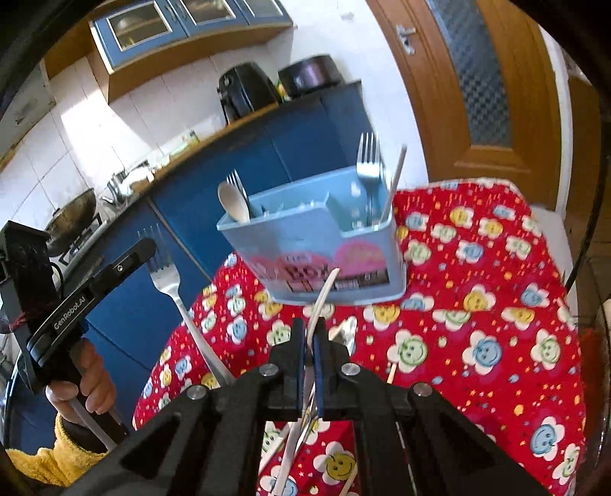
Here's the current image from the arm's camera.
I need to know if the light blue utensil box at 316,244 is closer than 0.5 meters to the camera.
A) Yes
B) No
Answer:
A
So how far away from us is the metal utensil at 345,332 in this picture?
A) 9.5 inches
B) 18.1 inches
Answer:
A
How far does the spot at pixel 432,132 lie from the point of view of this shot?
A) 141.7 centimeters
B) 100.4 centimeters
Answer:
B
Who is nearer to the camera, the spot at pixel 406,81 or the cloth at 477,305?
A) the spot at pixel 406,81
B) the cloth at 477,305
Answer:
B
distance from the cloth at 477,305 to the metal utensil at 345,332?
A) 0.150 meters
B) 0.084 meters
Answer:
A
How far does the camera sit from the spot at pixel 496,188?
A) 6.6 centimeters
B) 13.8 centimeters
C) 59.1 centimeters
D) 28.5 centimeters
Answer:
D
